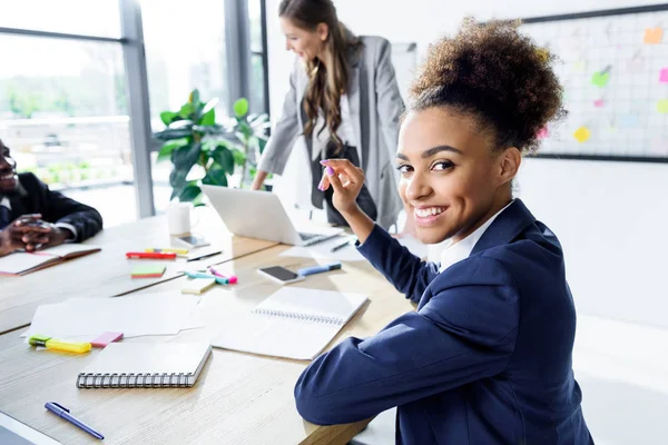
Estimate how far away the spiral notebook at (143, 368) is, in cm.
95.0
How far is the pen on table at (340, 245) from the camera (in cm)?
175.2
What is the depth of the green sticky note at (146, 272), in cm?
150.3
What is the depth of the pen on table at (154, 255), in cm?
167.5
